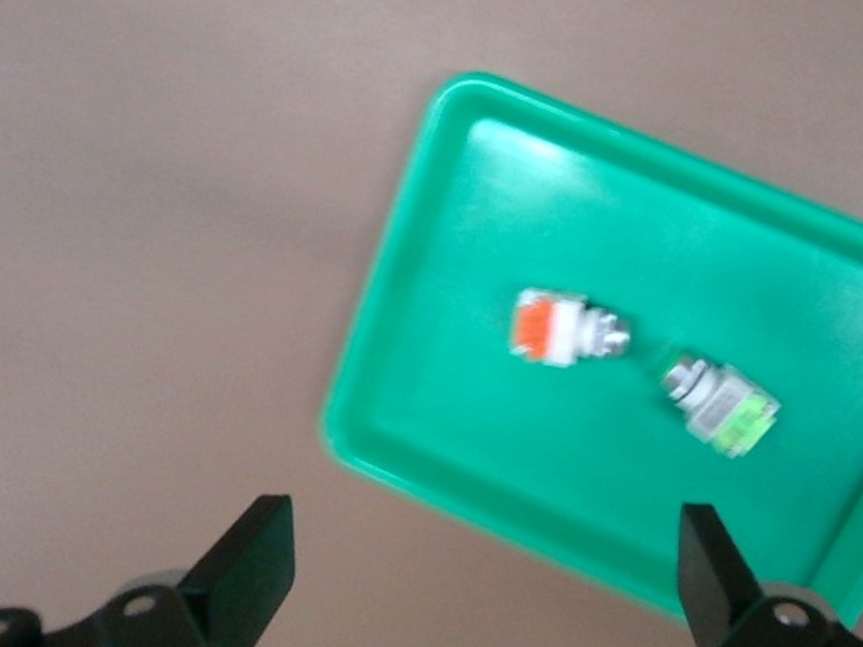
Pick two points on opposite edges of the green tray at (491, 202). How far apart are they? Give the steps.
Actual size: about 25.3 cm
Edge pixels: (582, 575), (743, 176)
Apparent size = sqrt((743 - 582)^2 + (575 - 176)^2) = 430 px
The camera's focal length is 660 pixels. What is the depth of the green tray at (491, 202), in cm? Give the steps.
Distance from the camera = focal length * actual size / apparent size = 660 * 25.3 / 430 = 38.8 cm
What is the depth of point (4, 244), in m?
0.45
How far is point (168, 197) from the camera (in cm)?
42.3
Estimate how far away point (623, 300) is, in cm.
39.1
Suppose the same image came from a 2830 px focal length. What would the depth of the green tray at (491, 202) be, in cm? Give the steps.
Distance from the camera = focal length * actual size / apparent size = 2830 * 25.3 / 430 = 166.5 cm
